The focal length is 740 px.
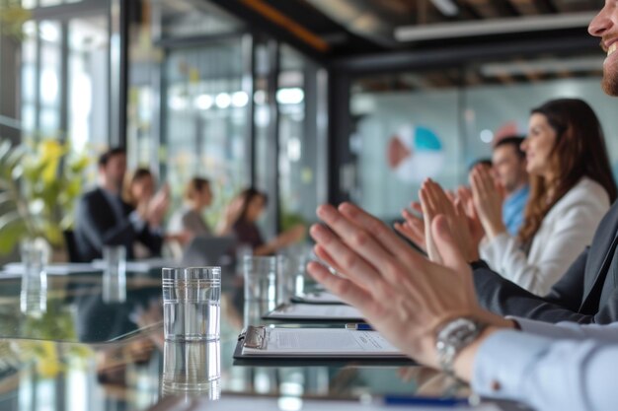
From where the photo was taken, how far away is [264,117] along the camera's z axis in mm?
7738

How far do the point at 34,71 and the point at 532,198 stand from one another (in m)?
3.69

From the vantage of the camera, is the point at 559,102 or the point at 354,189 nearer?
the point at 559,102

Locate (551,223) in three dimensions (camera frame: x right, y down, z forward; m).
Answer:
(0.81, 0.06, 2.48)

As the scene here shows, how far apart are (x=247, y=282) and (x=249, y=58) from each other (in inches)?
222

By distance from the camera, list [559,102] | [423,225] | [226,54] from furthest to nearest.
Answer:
[226,54]
[559,102]
[423,225]

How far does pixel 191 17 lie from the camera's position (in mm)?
6938

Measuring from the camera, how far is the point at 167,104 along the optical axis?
7.11 meters

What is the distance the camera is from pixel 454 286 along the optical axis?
0.87m

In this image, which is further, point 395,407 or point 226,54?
point 226,54

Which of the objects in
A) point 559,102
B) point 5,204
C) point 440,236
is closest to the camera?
point 440,236

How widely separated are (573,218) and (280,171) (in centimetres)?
580

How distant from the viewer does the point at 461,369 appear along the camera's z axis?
841mm

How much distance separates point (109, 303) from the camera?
182 cm

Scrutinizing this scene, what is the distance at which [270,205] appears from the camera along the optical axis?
7.86 metres

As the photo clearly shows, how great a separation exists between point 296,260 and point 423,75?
6.65 m

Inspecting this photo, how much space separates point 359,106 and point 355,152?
0.56m

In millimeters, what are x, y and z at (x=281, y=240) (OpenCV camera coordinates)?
(-223, 292, 6082)

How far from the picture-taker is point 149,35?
6.96 metres

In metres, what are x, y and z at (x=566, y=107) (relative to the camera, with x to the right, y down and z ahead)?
(0.91, -0.35, 2.62)

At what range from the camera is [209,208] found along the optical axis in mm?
7438

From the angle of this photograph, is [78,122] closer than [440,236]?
No

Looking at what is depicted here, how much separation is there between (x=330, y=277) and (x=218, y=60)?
6.77m
